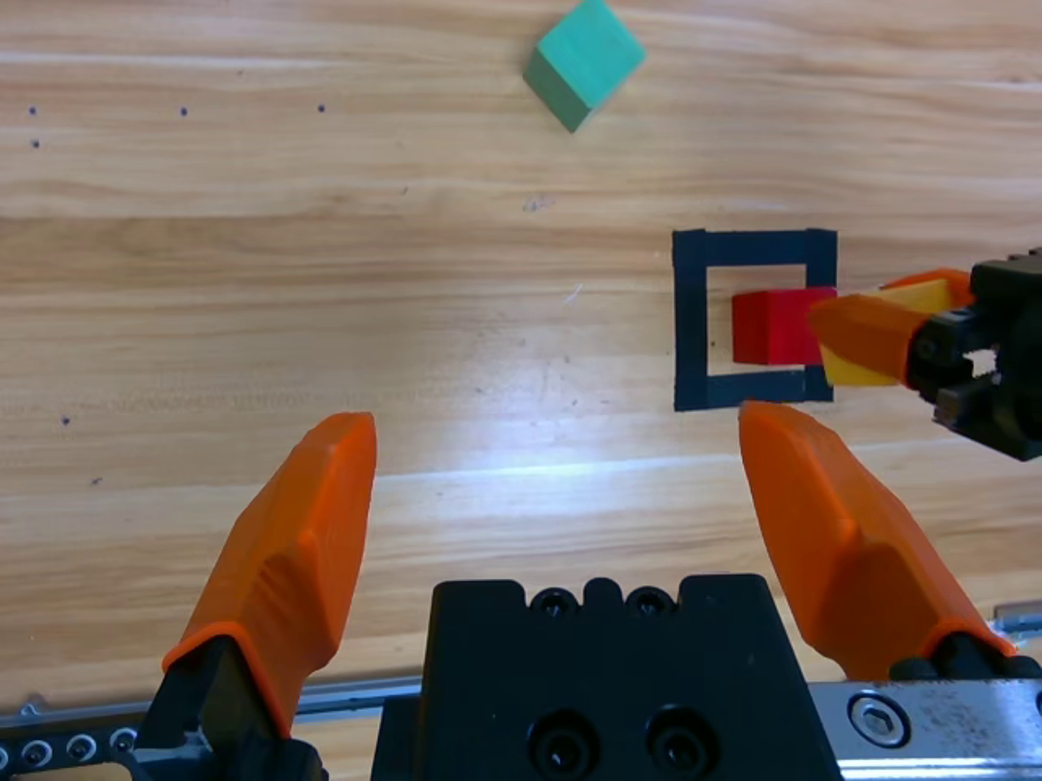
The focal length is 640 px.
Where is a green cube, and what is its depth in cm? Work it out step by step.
Location: (585, 62)
Edge pixels: (550, 29), (613, 92)
Apparent span = √((613 − 550)² + (92 − 29)²) = 89 px
Actual span ≈ 4.2 cm
Depth = focal length × actual span / apparent span = 640 × 4.2 / 89 = 30.2 cm
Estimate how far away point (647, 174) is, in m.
0.357
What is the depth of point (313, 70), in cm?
32.7
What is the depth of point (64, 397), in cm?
32.4
